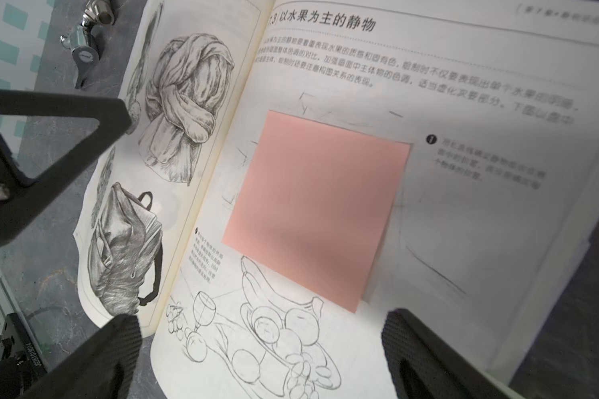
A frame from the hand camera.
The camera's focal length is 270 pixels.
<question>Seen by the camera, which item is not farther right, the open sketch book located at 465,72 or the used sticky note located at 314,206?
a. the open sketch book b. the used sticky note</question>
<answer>b</answer>
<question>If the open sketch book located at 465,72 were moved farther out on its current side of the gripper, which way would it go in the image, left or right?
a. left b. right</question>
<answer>b</answer>
